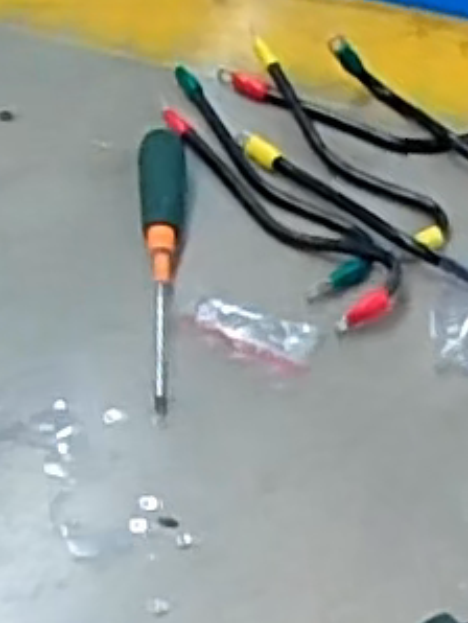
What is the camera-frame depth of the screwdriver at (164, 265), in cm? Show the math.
Edge pixels: (162, 128), (162, 417)
Physical size parallel to the image plane ~ 18.2 cm
Apparent size = 417 - 128 = 289 px
Focal length ~ 1230 px
Depth = focal length * physical size / apparent size = 1230 * 18.2 / 289 = 77.5 cm
